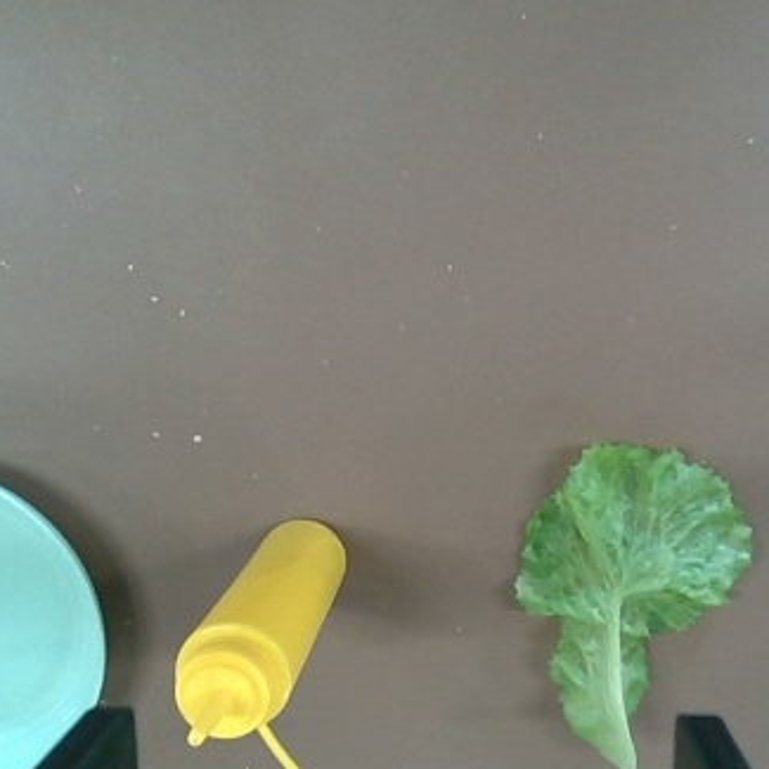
Question: After turning the image 90 degrees clockwise, is the yellow squeeze bottle located at (240,663) above or below the green lettuce leaf?
Answer: above

Question: Measuring distance in pixels from the image's bottom edge, which of the yellow squeeze bottle located at (240,663) or the green lettuce leaf is farther?
Answer: the green lettuce leaf

Question: If the picture loses rows of pixels from its bottom, does the yellow squeeze bottle located at (240,663) outlast the green lettuce leaf?
Answer: no

Question: Counting pixel columns from the left edge, does the green lettuce leaf sit in a lower-numbered column than the yellow squeeze bottle located at (240,663)?
Answer: no

